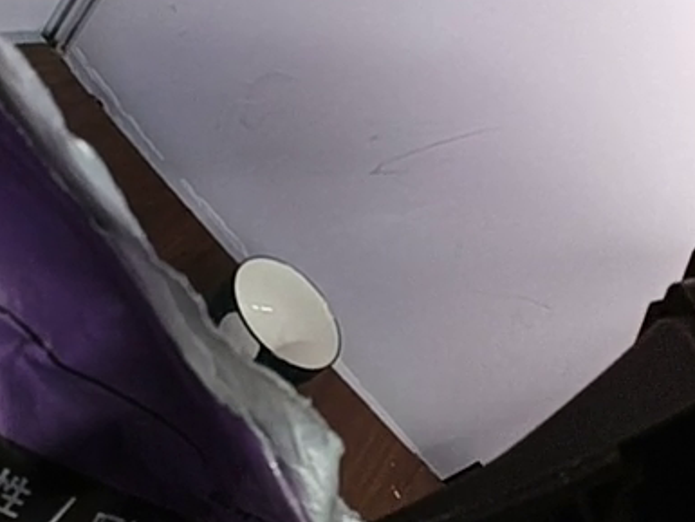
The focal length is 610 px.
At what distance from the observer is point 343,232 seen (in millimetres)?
622

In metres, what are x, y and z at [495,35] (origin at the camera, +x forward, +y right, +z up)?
(0.513, 0.135, 0.203)

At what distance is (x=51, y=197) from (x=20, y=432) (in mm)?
38

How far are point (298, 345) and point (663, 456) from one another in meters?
0.418

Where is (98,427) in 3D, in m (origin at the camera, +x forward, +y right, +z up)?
(0.092, -0.041, -0.028)

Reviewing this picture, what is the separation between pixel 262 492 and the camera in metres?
0.092

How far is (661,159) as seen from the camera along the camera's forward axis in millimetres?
502

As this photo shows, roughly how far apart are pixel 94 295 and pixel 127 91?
2.068 feet

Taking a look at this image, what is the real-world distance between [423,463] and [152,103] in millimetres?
489

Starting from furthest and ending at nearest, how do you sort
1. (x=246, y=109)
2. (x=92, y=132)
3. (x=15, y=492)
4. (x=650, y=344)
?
(x=246, y=109)
(x=92, y=132)
(x=650, y=344)
(x=15, y=492)

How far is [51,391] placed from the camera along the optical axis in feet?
0.285

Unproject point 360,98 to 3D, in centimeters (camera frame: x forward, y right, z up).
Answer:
(57.2, 1.3, 15.6)

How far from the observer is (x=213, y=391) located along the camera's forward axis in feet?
0.289

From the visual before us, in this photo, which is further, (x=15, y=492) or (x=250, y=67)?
(x=250, y=67)

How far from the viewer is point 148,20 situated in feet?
1.999

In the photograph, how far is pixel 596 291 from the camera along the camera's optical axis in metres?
0.561

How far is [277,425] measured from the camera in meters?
0.090

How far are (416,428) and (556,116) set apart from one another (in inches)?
14.67

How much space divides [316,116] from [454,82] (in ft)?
0.462

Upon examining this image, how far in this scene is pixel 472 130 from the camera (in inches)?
21.63

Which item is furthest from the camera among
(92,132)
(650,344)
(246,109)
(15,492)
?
(246,109)

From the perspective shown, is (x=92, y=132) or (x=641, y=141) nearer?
(x=641, y=141)

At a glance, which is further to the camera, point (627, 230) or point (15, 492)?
point (627, 230)
